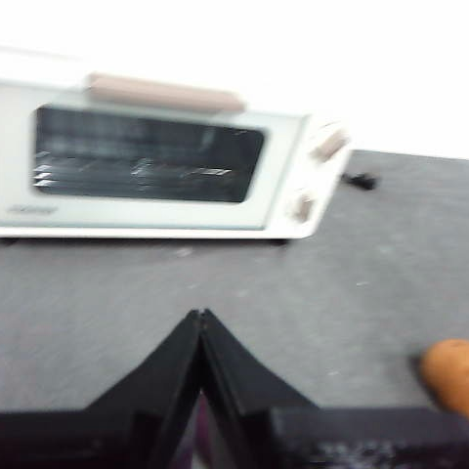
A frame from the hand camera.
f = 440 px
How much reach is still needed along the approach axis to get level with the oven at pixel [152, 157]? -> Around 0.324 meters.
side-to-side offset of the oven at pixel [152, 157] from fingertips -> 0.047 meters to the left.
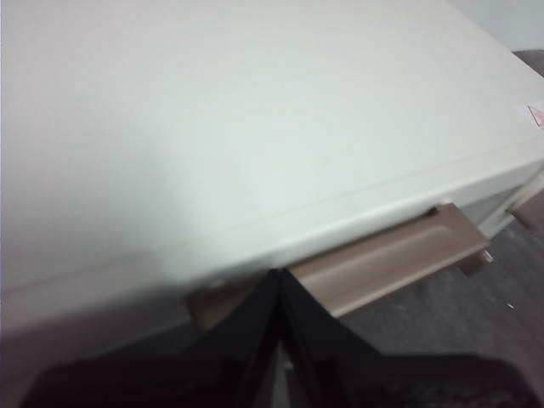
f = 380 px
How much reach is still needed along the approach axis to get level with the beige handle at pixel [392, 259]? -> Around 0.039 meters.
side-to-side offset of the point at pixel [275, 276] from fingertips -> 0.002 meters to the left.
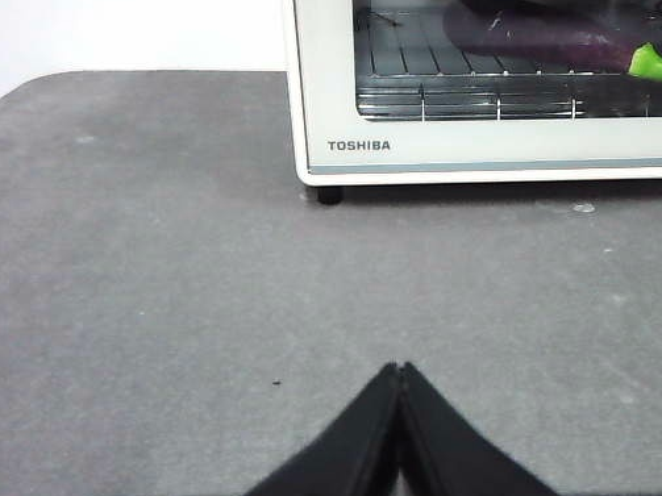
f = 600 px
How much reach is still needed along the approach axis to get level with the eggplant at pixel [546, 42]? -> Around 0.294 meters.
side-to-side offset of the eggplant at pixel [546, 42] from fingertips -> 0.092 meters to the right.
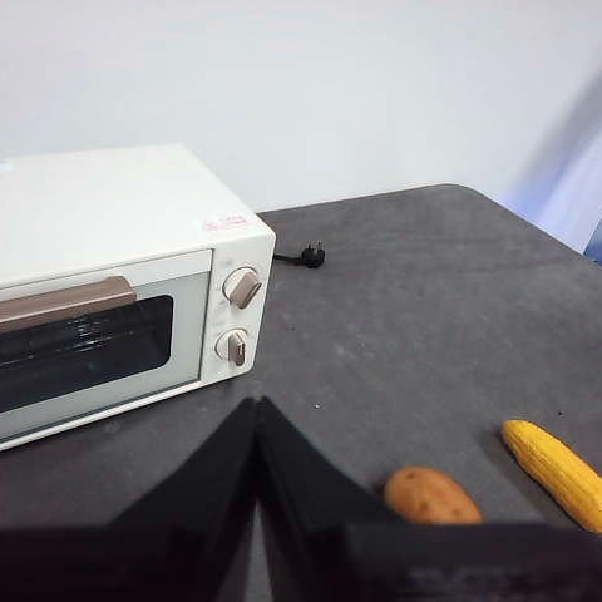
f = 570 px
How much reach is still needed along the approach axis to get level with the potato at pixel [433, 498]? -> Around 0.291 meters.
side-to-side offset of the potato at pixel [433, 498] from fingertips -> 0.150 meters to the right.
